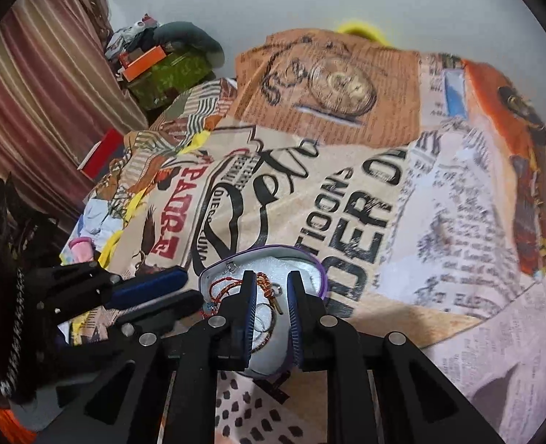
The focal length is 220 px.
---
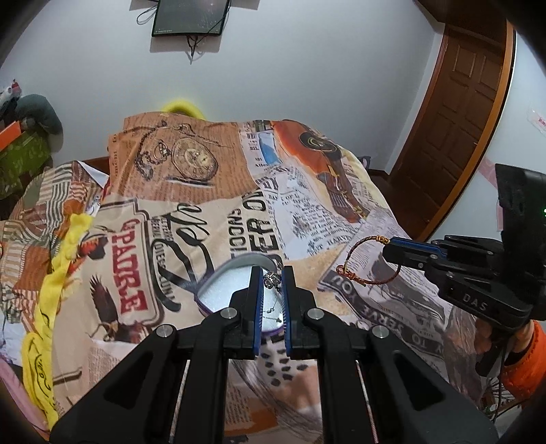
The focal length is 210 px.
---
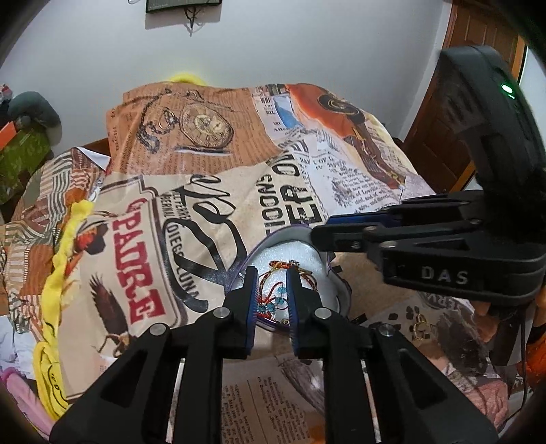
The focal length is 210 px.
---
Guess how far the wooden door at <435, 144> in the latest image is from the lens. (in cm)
I'd say 144.7 centimetres.

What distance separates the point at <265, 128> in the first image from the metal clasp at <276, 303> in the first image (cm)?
I get 31.5 centimetres.

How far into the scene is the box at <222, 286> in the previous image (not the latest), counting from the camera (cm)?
22.7 centimetres.

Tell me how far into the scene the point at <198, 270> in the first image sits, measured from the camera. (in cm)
22.0 centimetres from the camera.

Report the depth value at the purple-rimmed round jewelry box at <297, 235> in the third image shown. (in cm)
Roughly 20.2 centimetres.

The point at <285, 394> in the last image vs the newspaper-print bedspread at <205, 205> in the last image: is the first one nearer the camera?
yes

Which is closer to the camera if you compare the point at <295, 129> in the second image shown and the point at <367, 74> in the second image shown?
The point at <295, 129> in the second image shown is closer to the camera.

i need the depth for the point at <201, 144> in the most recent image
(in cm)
Close to 39.3 centimetres.

